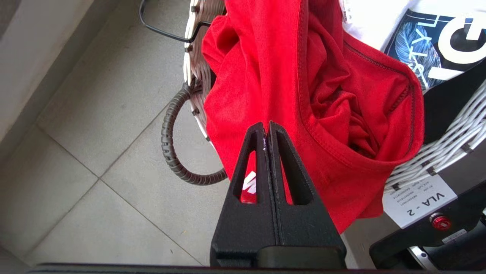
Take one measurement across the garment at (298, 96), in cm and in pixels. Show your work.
Actual size ~ 22.6 cm
Endpoints: (201, 48), (415, 154)
Apparent size = sqrt((415 - 201)**2 + (154 - 48)**2) = 239 px
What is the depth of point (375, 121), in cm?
23.3
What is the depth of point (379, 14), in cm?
22.6
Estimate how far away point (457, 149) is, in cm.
27.7
